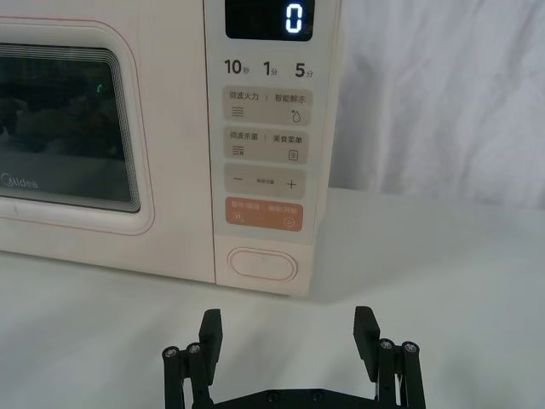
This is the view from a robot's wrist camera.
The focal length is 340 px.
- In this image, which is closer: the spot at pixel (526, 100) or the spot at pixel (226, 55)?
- The spot at pixel (226, 55)
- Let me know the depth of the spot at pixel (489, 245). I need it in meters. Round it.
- About 0.39 m
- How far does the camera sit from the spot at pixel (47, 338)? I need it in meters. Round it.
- About 0.25 m
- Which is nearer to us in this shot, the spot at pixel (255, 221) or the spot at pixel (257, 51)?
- The spot at pixel (257, 51)
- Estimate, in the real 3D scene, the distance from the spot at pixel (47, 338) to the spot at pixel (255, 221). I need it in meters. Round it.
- About 0.18 m
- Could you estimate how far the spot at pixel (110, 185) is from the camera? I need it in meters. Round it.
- About 0.27 m
